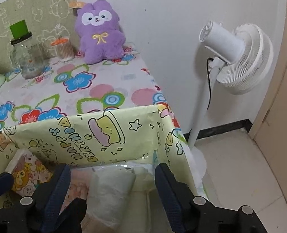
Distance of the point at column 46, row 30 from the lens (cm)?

The camera is 49 centimeters from the point at column 46, row 30.

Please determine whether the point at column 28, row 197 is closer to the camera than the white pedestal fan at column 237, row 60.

Yes

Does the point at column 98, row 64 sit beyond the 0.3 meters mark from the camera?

Yes

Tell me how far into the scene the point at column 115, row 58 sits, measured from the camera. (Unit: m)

Depth: 0.48 meters.

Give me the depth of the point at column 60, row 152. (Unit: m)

Close to 0.18 meters.

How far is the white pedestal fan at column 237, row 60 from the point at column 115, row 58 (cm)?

They're about 42 centimeters apart.

